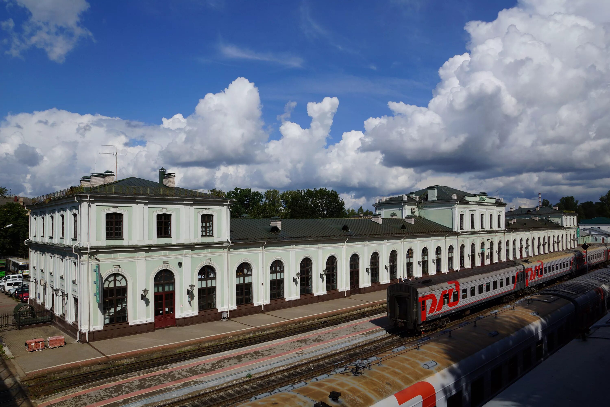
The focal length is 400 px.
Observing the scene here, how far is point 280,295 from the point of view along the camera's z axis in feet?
104

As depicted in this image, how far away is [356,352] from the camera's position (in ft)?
69.2

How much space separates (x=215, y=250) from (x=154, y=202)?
5.32 m

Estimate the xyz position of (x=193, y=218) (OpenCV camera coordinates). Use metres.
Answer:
(-7.64, 1.04, 27.30)

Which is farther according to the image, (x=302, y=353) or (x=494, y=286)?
(x=494, y=286)

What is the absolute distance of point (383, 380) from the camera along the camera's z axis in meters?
9.91

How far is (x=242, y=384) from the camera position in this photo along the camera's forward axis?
1697 centimetres

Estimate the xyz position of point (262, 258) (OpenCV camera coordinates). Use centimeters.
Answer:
(-323, 418, 3055)

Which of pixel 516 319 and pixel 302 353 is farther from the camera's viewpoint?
pixel 302 353

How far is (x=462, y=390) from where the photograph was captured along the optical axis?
445 inches

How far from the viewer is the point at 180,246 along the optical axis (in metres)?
26.2

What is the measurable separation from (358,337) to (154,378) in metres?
11.3

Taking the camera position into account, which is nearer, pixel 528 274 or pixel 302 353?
pixel 302 353

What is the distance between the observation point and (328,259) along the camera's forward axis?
115 ft

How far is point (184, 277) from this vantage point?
2658 centimetres

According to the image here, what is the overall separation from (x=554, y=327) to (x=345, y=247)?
20.6m

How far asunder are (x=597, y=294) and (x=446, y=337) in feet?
46.2

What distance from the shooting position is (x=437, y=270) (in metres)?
46.6

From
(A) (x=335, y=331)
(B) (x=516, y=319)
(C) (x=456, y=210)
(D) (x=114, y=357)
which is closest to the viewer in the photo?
(B) (x=516, y=319)

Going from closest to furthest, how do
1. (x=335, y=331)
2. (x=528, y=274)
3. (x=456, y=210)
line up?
(x=335, y=331) < (x=528, y=274) < (x=456, y=210)

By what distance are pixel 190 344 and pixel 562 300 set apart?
1897 centimetres

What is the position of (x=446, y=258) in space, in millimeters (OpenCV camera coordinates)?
(16960, 6577, 47750)

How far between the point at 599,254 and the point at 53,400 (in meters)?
63.0
